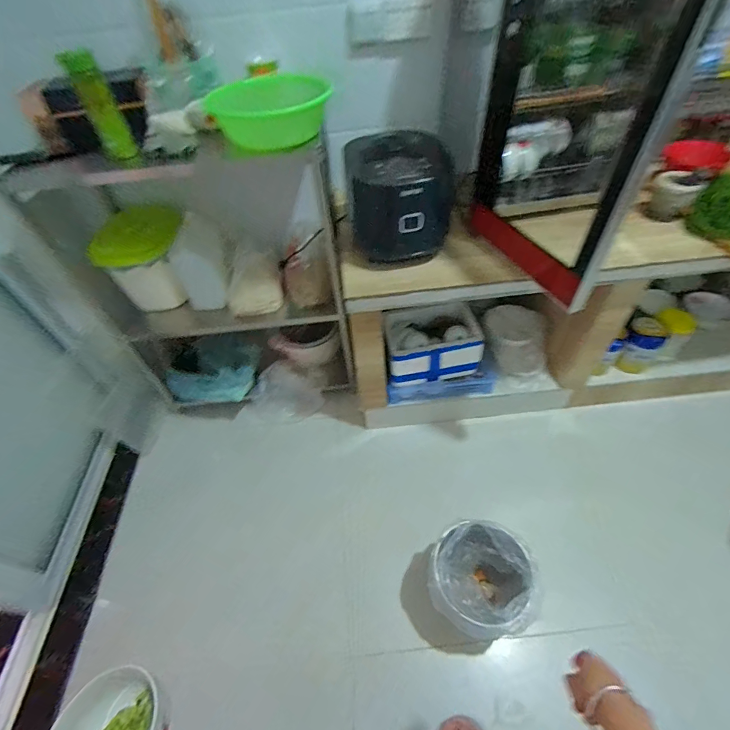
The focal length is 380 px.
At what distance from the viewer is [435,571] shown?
100.4 cm

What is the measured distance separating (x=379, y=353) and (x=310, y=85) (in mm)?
818

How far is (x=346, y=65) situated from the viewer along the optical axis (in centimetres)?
116.7

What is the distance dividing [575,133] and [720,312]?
116.1 cm

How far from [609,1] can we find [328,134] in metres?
0.801

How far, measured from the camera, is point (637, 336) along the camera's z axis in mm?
1434

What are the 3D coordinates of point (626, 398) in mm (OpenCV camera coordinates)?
(1129, 143, 1649)

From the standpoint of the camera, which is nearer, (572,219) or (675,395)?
(572,219)

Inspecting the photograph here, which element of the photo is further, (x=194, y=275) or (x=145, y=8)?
(x=194, y=275)

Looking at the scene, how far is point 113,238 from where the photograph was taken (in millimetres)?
1280

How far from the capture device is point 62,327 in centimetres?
115.0

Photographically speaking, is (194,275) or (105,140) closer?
(105,140)

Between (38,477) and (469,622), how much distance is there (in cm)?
153.0

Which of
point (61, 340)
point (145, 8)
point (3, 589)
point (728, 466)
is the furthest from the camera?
point (728, 466)

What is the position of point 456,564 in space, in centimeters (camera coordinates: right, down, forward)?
(26.3, 57.1, 109.4)

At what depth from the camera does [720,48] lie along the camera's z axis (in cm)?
110.2

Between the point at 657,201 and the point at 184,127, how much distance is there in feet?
4.368

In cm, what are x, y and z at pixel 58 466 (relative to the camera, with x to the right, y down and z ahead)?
(-115.6, 38.2, 144.1)

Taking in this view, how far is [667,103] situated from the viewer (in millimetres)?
568

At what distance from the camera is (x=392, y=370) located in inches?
54.23

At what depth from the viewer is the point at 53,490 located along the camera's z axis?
1.436 meters

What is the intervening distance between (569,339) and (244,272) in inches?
46.35

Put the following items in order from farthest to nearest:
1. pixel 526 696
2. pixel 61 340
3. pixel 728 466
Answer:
pixel 728 466, pixel 61 340, pixel 526 696
